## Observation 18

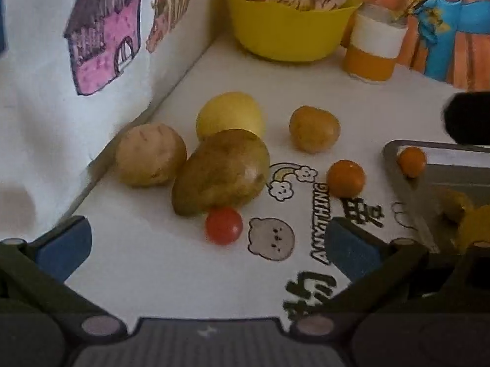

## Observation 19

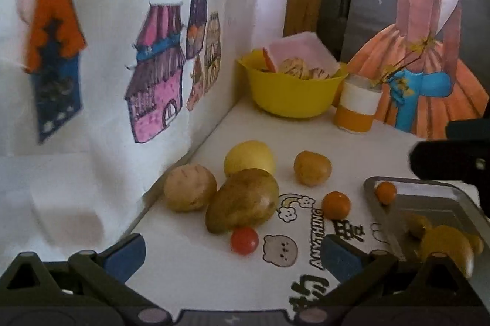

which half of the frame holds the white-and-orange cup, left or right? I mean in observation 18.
Right.
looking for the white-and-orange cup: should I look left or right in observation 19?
Right.
